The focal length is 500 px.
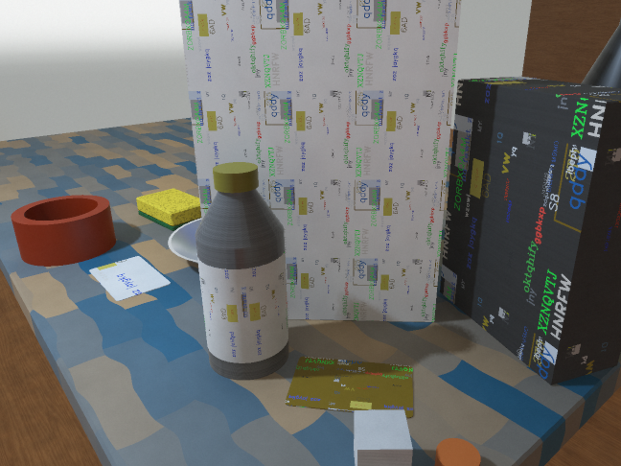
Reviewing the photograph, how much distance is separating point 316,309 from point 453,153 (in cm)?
17.7

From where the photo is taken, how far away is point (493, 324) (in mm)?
404

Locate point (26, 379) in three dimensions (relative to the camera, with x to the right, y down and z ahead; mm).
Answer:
(-943, 484, 1692)

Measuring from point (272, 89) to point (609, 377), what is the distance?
1.065 ft

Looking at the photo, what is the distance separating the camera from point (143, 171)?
0.903 m

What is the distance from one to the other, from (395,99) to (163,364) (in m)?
0.264

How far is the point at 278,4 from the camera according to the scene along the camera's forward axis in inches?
13.45

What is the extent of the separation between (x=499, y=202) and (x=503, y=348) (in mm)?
116

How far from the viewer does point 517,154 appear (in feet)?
1.145

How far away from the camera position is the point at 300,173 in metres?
0.387

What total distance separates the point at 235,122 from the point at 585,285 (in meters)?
0.269

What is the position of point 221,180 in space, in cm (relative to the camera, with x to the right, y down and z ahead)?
(-5.8, -3.4, 32.6)

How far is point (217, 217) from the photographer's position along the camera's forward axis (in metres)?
0.332

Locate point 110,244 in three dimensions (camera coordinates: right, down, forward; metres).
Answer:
(-0.232, 0.013, 0.587)

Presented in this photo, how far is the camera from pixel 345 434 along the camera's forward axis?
0.315m

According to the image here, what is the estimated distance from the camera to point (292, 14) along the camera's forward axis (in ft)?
1.127

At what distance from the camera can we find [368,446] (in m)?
0.268
